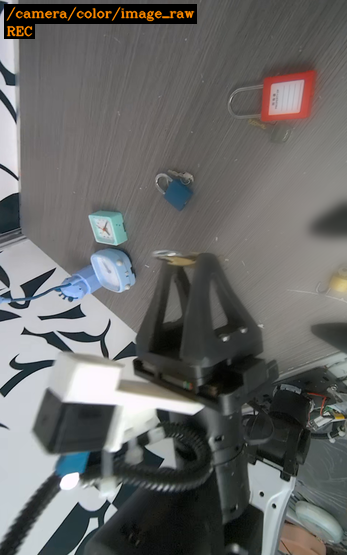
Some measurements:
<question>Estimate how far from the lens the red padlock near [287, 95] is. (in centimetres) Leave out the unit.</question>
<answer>24.8</answer>
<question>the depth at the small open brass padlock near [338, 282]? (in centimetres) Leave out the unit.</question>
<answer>32.3</answer>
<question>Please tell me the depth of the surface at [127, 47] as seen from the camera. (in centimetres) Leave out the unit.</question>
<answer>33.0</answer>
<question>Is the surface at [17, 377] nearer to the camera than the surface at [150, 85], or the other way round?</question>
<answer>surface at [150, 85]</answer>
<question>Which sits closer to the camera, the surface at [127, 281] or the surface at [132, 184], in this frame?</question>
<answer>surface at [132, 184]</answer>
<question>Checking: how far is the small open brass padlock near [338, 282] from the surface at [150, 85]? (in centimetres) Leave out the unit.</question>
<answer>36.0</answer>
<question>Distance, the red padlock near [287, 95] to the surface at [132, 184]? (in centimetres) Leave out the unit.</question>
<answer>26.1</answer>
